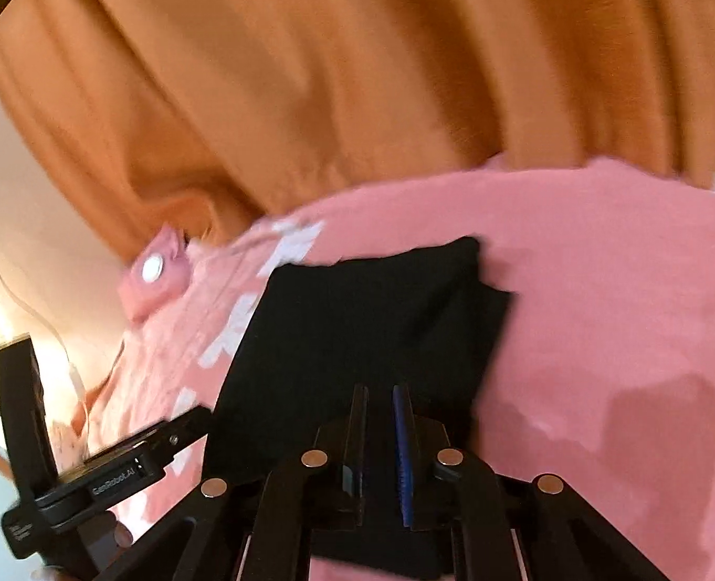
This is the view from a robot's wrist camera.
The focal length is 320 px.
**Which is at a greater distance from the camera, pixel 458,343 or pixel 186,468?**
pixel 186,468

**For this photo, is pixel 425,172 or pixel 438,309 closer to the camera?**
pixel 438,309

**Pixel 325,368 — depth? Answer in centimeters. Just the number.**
22.1

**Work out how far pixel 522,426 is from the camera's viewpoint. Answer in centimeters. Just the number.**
14.3

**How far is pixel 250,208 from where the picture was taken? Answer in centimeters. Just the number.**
50.5

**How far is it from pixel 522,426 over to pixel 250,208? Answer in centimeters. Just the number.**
49.4

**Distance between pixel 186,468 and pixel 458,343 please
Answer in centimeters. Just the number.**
26.6

